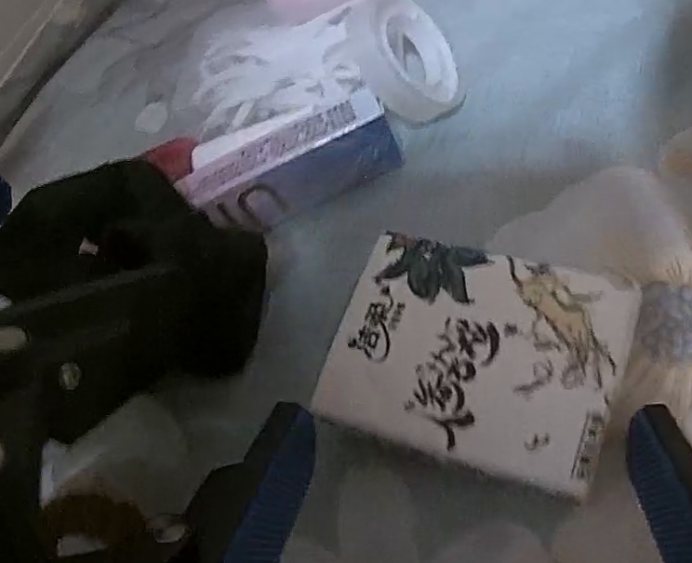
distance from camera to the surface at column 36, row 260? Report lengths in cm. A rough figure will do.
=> About 14 cm.
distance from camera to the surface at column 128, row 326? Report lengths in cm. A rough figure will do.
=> About 12 cm.
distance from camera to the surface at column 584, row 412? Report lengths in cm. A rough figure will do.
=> About 10 cm.
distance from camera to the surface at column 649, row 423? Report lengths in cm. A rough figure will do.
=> About 9 cm.
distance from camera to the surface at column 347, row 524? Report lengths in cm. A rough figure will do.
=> About 12 cm.
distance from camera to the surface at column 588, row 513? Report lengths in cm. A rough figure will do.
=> About 11 cm.
